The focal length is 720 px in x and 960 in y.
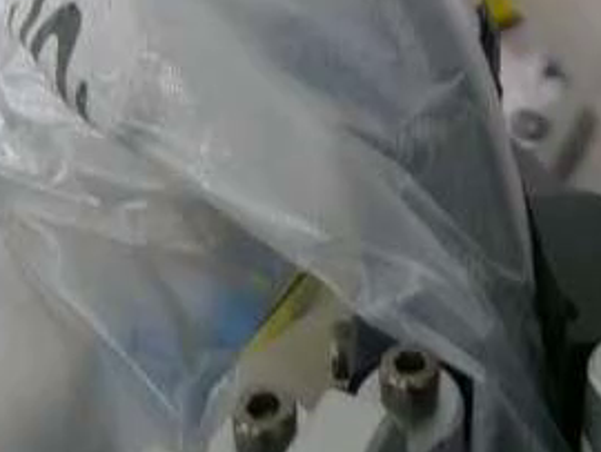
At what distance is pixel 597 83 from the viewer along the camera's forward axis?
393 millimetres

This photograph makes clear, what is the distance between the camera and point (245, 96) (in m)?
0.113

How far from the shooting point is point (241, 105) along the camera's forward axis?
0.371ft

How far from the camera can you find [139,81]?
12.2cm

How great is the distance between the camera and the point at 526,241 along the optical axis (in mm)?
107

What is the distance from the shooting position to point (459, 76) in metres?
0.115

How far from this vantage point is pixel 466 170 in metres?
0.109

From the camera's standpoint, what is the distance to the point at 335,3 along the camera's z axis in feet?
0.395

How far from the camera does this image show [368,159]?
0.109m
